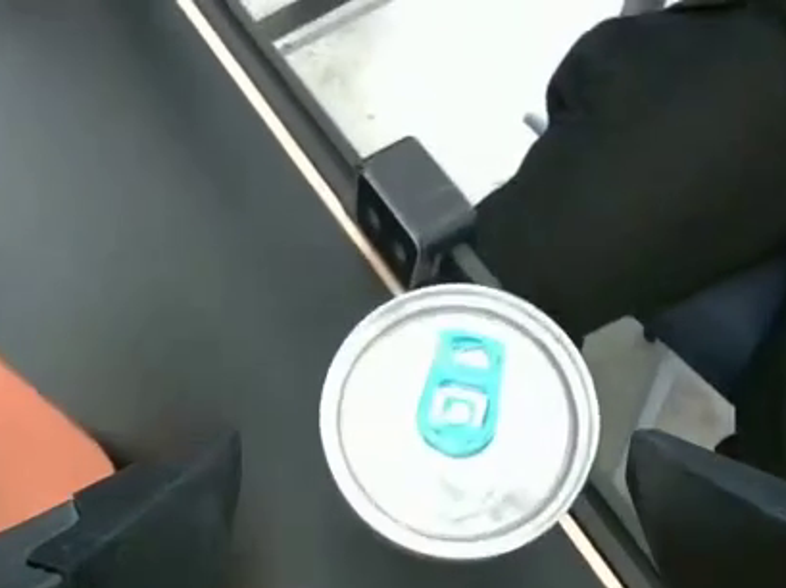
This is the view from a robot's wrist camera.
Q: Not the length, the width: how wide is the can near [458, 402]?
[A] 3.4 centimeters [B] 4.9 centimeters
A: B
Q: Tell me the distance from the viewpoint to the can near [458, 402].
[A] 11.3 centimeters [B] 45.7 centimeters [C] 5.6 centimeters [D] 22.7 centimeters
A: A
